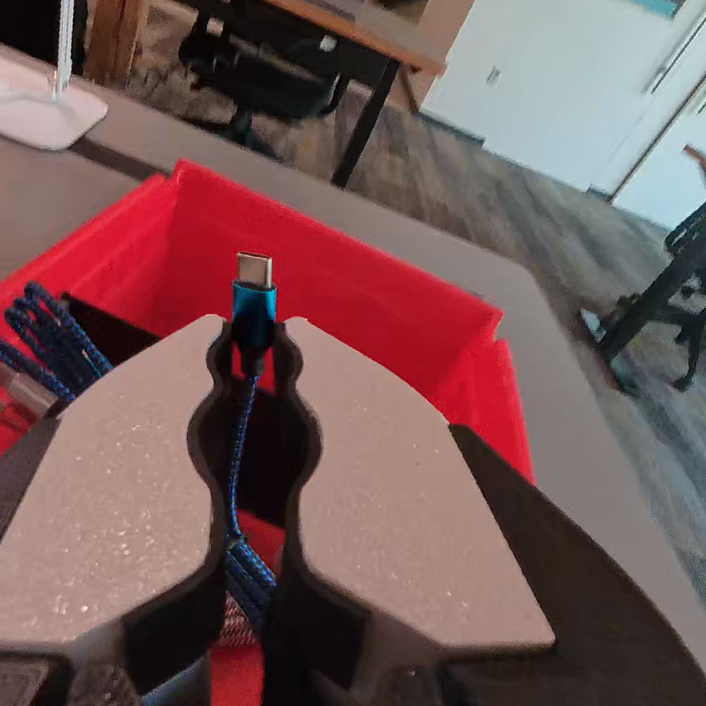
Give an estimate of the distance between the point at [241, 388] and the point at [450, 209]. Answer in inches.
129.9 inches
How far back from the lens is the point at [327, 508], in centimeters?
8.0 centimeters
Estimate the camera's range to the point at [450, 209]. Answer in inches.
130.5 inches
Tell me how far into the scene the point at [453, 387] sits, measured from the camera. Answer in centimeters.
36.5 centimeters
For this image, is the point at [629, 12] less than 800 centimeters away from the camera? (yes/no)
yes
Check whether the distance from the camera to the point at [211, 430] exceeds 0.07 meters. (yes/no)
yes
